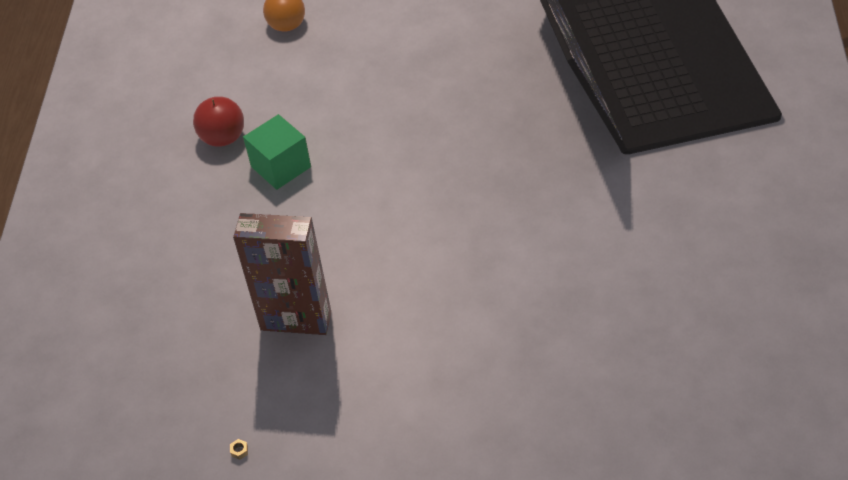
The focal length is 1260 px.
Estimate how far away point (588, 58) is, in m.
1.832
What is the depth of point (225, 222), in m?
1.696
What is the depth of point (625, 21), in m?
1.876
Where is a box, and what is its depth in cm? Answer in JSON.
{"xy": [283, 273], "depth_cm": 147.7}
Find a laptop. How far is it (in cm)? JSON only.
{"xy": [661, 69], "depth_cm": 180.7}
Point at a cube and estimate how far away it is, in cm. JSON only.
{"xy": [277, 151], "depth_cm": 168.8}
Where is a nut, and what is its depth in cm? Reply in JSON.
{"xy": [237, 445], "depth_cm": 147.4}
